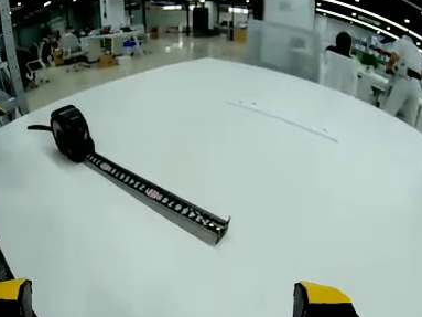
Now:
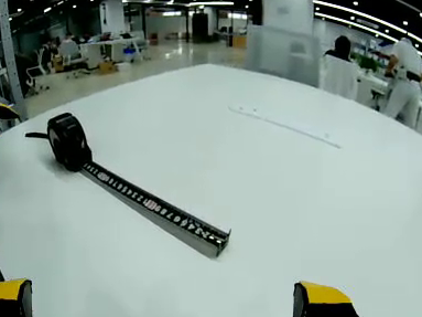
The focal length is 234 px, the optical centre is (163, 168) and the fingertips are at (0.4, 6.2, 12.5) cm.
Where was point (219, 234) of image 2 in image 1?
[219, 222]
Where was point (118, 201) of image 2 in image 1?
[120, 191]
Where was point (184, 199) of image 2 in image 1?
[186, 189]
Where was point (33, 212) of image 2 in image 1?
[36, 203]
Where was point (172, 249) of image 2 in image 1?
[173, 238]
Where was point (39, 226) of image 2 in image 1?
[43, 217]
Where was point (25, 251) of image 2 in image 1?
[29, 242]
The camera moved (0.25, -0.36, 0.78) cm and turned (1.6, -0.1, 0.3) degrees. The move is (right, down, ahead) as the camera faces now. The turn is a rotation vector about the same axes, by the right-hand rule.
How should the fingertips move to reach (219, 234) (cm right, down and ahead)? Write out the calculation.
Same point in image 1: (219, 222)
Lens distortion: small
Without the rotation = (219, 222) rotated by (-1.6, 0.1, -0.3) degrees = (220, 229)
Shift in y = 229 - 234 = -5 px, too small to triangulate
Depth by eye ~ 23.2 cm
Right of the camera ~ 5.8 cm
Down from the camera ~ 6.9 cm
Offset = (right, down, depth) - fingertips = (5.8, 6.9, 23.2) - (0.4, 6.2, 12.5) = (5.4, 0.7, 10.7) cm
Is that point where the fingertips would close? no
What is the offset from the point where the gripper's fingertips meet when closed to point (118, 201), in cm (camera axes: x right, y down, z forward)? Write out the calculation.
Same point in image 1: (120, 191)
Lens distortion: small
Without the rotation = (120, 191) rotated by (-1.6, 0.1, -0.3) degrees = (120, 198)
Shift in y = 198 - 201 = -3 px, too small to triangulate
Depth by eye ~ 29.5 cm
Right of the camera = (x - centre x) * depth / focal length = (118 - 163) * 29.5 / 234 = -5.7 cm
Down from the camera = (y - centre y) * depth / focal length = (201 - 168) * 29.5 / 234 = 4.2 cm
Offset = (right, down, depth) - fingertips = (-5.7, 4.2, 29.5) - (0.4, 6.2, 12.5) = (-6.1, -2.0, 17.0) cm
Is that point where the fingertips would close? no
